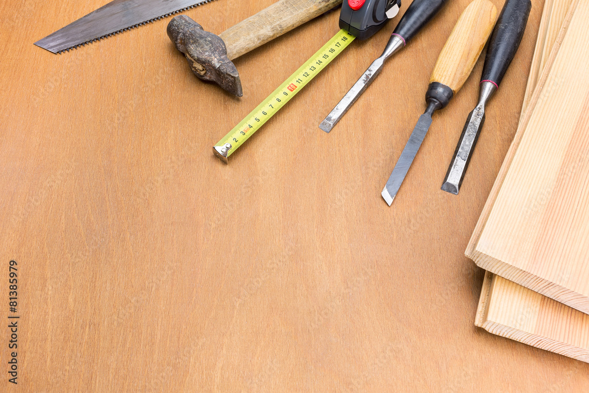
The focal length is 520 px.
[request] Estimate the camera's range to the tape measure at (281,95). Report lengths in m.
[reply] Approximately 0.509 meters.
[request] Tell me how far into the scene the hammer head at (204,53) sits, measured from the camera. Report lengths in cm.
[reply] Its depth is about 49.1 centimeters.
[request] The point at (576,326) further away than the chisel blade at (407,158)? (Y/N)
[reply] N
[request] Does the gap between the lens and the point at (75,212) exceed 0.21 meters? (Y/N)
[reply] Y
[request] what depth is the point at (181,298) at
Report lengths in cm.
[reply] Roughly 43.7 centimeters.
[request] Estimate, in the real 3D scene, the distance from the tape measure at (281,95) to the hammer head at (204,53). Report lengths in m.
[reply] Estimated: 0.082 meters.
